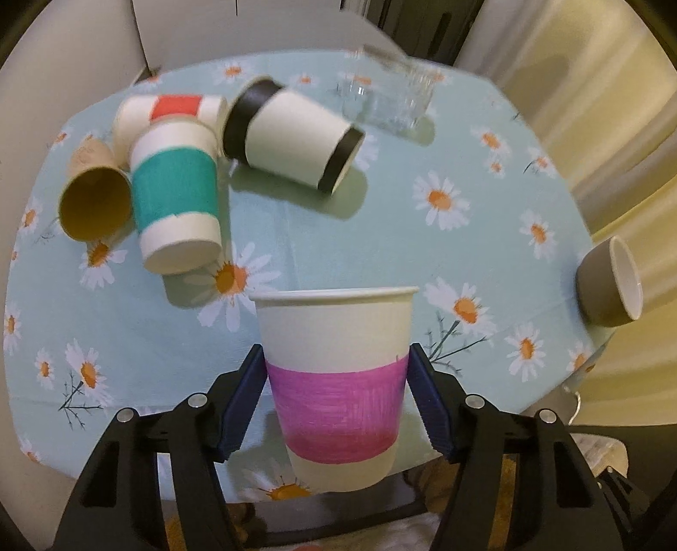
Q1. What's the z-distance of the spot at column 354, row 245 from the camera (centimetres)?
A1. About 19.2 cm.

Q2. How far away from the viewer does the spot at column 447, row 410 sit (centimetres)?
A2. About 7.0 cm.

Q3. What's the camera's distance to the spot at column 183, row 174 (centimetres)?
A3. About 13.0 cm.

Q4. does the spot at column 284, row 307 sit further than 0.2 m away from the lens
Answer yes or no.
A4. No.

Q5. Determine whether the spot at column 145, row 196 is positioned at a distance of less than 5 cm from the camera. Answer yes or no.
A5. No.

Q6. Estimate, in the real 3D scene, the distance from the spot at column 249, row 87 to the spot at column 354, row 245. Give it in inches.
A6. About 5.5 in.

